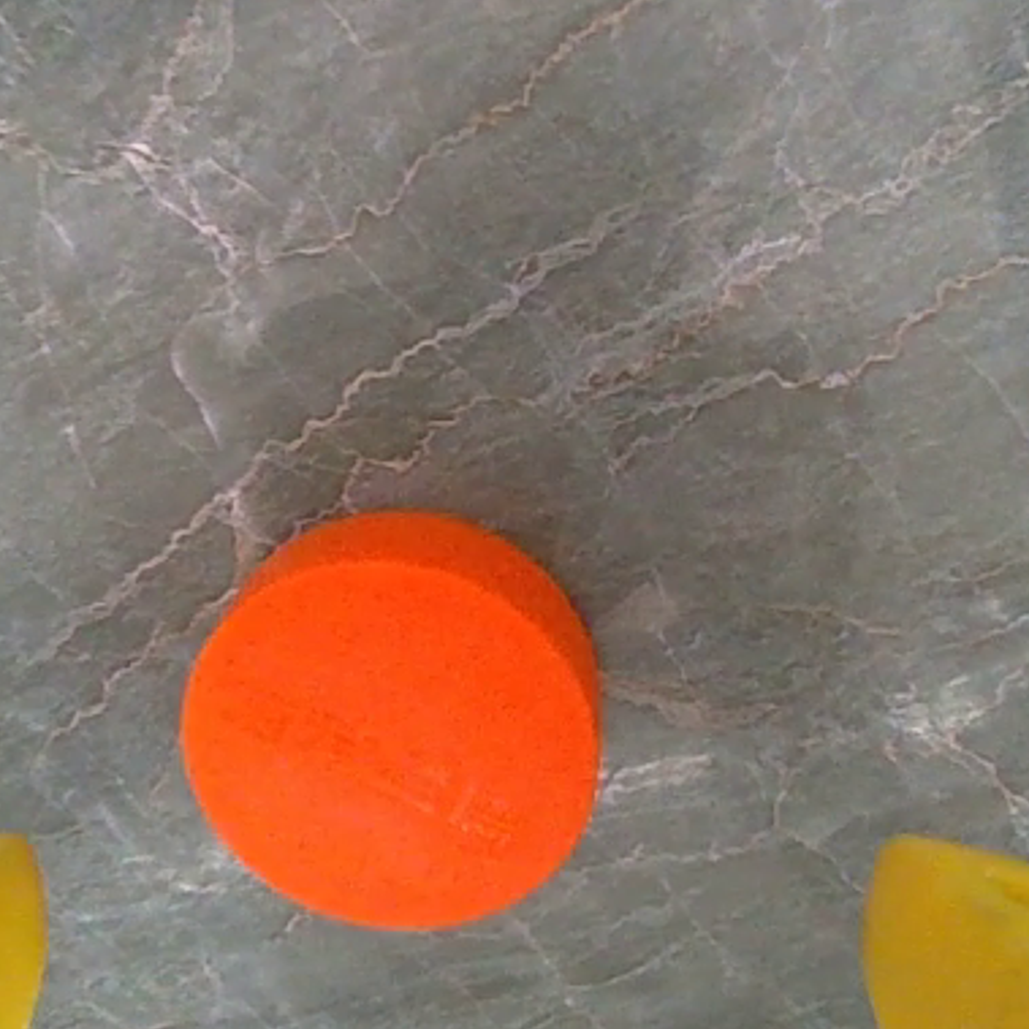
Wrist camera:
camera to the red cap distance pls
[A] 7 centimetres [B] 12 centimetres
B

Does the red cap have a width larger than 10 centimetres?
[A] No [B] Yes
A

